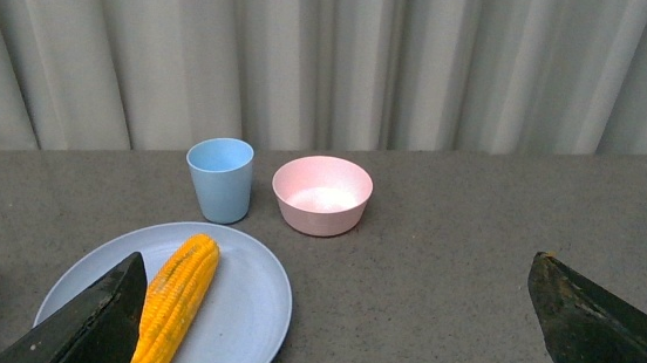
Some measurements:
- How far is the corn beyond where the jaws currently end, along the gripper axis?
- around 0.216 meters
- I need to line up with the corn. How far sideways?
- left: 0.108 meters
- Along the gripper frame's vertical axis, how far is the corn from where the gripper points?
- down: 0.232 meters
